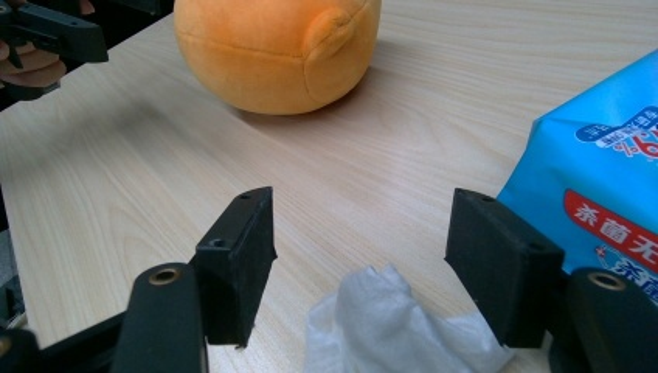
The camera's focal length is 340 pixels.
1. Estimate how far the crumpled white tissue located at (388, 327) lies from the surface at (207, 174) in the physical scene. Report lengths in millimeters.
182 millimeters
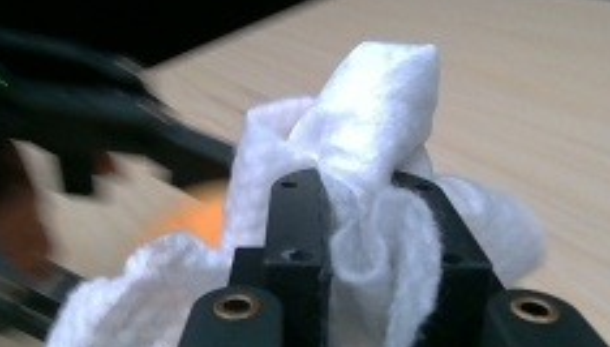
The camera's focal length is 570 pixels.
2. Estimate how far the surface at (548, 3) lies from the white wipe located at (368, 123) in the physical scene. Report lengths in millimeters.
499 millimeters
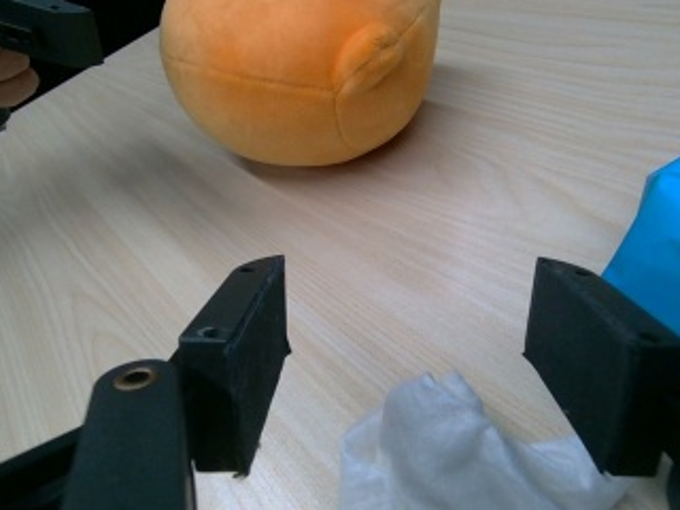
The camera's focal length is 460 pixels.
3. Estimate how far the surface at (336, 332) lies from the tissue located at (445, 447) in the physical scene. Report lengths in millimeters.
87 millimeters
